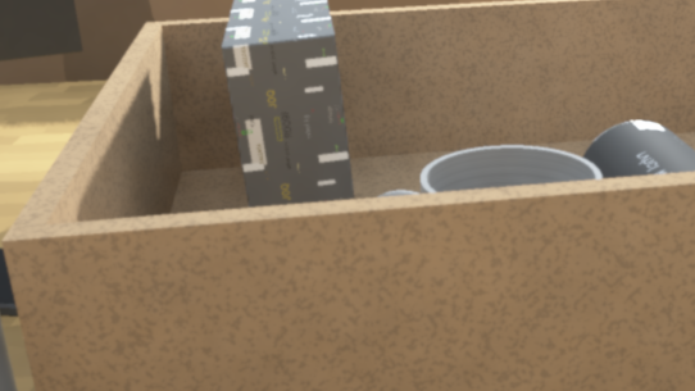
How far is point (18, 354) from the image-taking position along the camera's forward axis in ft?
1.704

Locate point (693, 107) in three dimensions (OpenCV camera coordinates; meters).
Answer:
(0.289, -0.074, 0.768)

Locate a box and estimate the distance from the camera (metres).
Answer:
(286, 92), 0.508 metres

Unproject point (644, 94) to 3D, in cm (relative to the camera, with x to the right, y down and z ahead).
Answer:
(24.5, -8.4, 76.1)

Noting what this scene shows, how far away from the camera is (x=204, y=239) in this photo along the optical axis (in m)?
0.364

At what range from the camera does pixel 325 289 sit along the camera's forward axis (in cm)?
37.5

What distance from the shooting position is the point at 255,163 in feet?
1.710

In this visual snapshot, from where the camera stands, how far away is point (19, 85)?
1058 mm

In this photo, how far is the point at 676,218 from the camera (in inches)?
14.70

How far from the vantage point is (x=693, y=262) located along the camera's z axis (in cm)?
38.1

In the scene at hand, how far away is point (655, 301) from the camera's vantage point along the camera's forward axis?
38.7 centimetres
